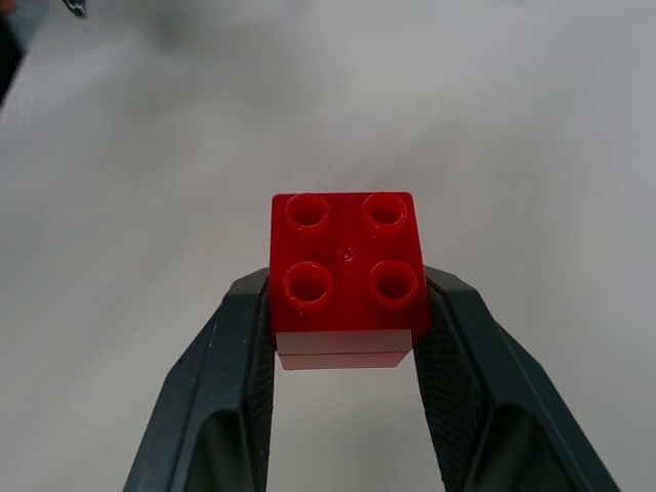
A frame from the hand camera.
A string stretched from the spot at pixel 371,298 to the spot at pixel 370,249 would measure 11 millimetres.
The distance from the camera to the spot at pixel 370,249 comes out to 84 millimetres.
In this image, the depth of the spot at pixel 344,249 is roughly 84 millimetres.
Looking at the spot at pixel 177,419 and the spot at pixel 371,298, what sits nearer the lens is the spot at pixel 177,419.
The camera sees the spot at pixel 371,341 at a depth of 83 millimetres.
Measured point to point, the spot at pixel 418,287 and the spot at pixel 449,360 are 17 millimetres apart.
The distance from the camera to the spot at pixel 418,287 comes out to 80 millimetres.
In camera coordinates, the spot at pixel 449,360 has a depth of 68 millimetres.
